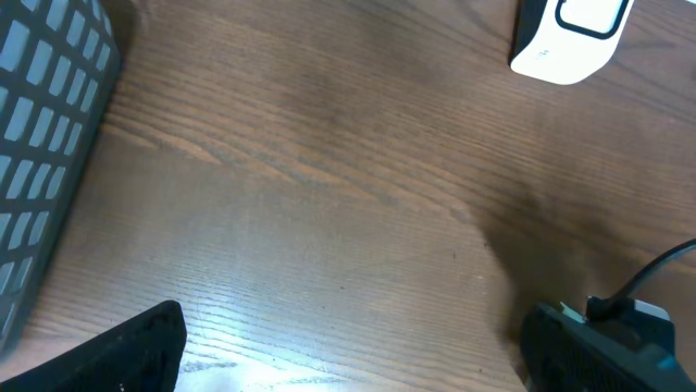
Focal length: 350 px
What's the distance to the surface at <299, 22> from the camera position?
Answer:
36.6cm
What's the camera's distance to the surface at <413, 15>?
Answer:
38.8cm
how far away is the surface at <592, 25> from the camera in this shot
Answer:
34.7cm
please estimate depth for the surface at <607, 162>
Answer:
42.1cm
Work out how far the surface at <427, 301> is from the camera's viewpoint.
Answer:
37.3cm
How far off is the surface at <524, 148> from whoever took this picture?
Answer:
40.3cm
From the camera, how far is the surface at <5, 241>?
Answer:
23.5cm
